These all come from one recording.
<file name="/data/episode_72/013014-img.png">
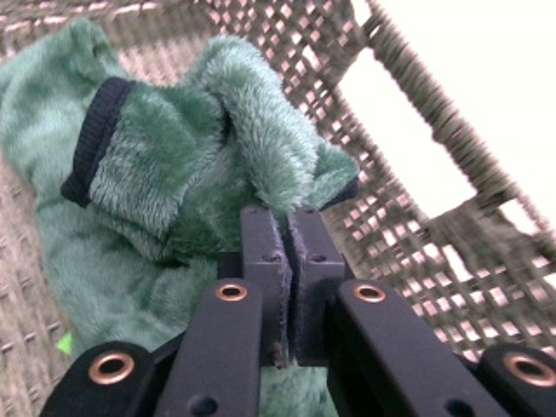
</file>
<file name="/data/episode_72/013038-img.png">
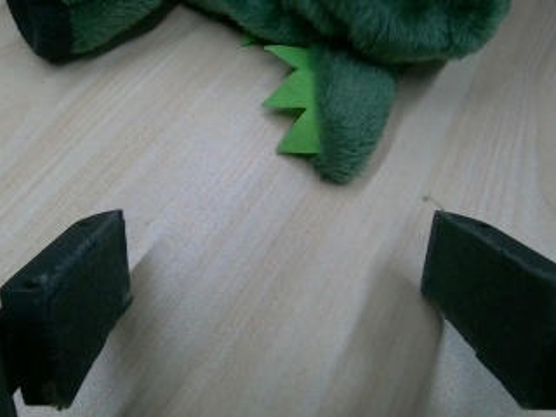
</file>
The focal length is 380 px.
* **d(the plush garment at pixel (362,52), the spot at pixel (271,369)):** 9.8 cm
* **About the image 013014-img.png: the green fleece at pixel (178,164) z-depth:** 12.4 cm
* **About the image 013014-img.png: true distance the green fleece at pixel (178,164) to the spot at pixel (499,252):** 13.0 cm
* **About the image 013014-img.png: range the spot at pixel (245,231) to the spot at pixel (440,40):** 35.5 cm
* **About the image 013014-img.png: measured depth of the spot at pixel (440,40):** 36.6 cm
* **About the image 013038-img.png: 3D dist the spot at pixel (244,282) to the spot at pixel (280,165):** 4.0 cm
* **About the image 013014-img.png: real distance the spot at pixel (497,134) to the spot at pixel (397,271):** 19.7 cm
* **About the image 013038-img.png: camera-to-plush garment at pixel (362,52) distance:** 12.2 cm
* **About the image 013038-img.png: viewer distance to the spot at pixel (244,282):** 10.2 cm
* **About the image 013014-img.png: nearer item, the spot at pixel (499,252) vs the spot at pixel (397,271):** the spot at pixel (499,252)
